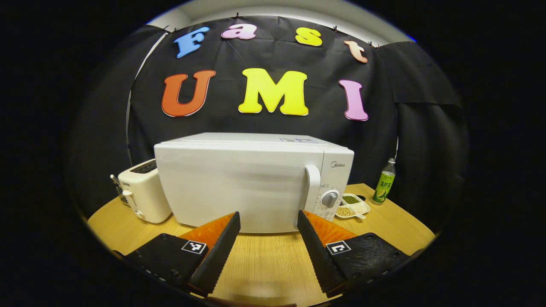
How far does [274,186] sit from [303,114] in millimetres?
502

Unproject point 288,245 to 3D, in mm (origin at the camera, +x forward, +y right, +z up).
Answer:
(233, 38, -223)

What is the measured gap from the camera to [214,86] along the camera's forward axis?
55.1 cm

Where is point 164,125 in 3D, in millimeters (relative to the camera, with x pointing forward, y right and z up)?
(536, -555, 174)

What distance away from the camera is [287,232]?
27.9 cm

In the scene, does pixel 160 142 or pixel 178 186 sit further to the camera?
pixel 160 142

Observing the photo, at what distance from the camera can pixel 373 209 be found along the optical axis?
0.349 m

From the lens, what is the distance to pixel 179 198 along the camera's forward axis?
22.2cm

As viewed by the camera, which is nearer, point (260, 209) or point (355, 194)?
point (260, 209)

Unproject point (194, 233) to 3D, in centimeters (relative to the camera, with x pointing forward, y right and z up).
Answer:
(8.7, -6.6, -7.7)

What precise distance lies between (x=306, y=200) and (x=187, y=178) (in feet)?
0.707

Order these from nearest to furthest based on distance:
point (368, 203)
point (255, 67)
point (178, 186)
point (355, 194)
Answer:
point (178, 186)
point (368, 203)
point (355, 194)
point (255, 67)

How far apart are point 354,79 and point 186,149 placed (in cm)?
87.3

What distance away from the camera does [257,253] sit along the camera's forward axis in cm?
20.6

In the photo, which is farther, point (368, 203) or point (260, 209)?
point (368, 203)

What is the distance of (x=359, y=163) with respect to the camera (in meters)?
0.644

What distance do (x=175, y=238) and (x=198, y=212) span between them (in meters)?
0.200

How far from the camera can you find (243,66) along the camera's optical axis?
1.813 feet

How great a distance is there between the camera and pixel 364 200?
40.4 centimetres

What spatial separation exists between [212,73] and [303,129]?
1.870 feet

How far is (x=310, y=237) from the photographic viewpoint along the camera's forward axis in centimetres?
9.2

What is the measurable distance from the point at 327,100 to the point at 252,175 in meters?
0.603

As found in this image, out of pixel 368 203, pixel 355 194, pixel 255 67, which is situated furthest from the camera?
pixel 255 67
